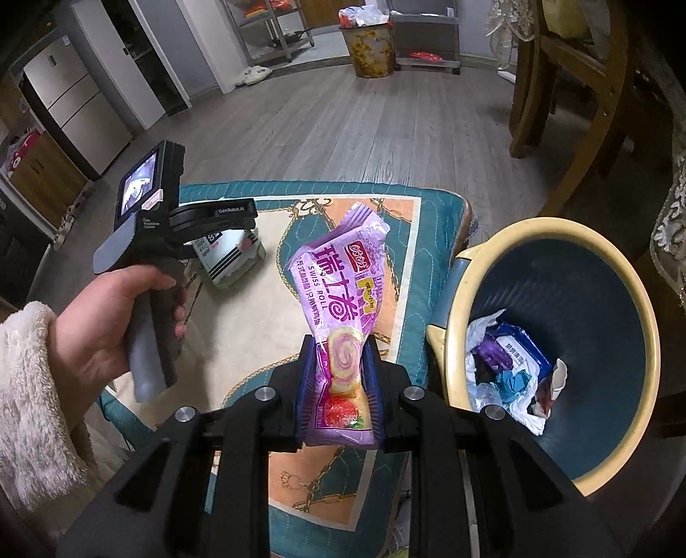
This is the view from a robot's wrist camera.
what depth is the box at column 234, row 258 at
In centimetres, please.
Roughly 27.2cm.

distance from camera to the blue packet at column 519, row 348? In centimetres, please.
That's 34.2cm.

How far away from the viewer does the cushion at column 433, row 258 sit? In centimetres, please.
Estimated at 23.8cm.

